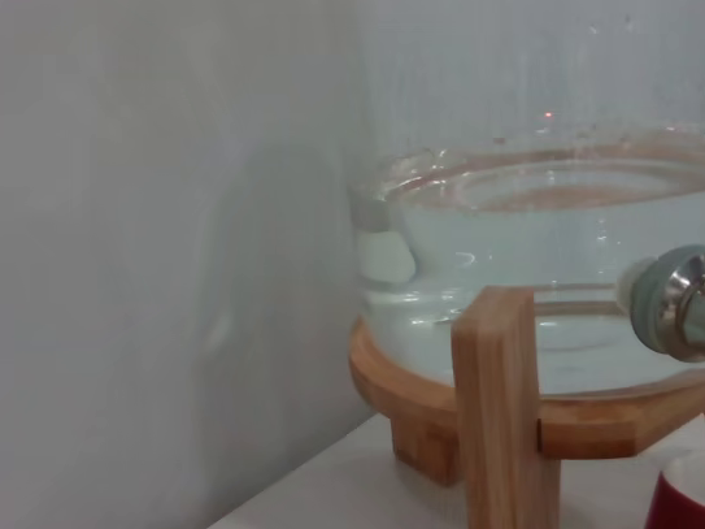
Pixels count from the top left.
Okay, point (252, 245) versus point (610, 347): which one's closer to the camera?
The closer one is point (610, 347).
Okay, point (510, 445) versus point (312, 189): which one's closer to the camera?
The closer one is point (510, 445).
Okay, point (471, 442) versus point (101, 224): which one's closer to the camera?
The closer one is point (471, 442).
Along the viewing direction, how far away is point (226, 196)?
Maybe 355 mm.
Work out how far point (471, 442) is from point (226, 196).
approx 186 mm
